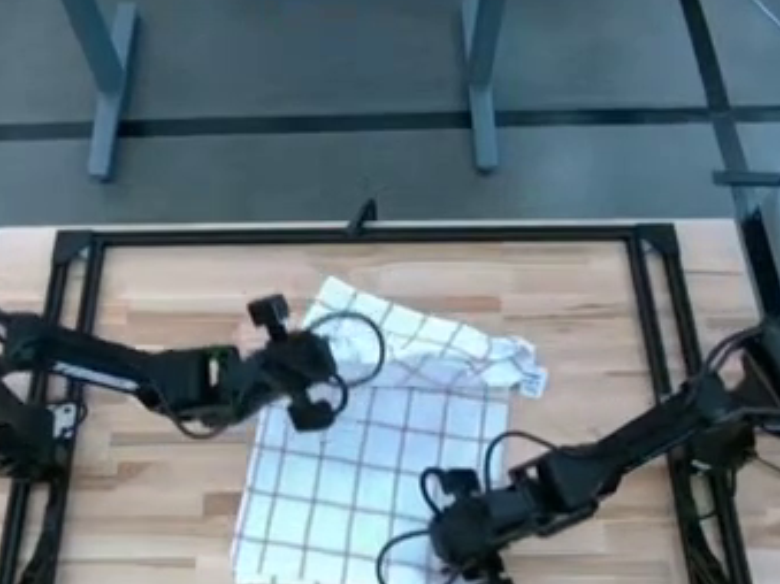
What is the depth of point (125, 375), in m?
0.755
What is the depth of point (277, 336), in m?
0.933
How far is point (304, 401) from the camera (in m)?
0.953
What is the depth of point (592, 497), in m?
0.763
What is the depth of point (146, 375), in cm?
77.3
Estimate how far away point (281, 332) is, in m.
0.932
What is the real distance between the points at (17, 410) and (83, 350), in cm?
19.6
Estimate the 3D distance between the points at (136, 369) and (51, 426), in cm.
24.5
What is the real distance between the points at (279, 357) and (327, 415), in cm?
16.3
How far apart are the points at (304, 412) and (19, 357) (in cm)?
37.0
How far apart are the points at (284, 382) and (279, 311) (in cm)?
14.3
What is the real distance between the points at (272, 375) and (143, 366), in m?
0.136
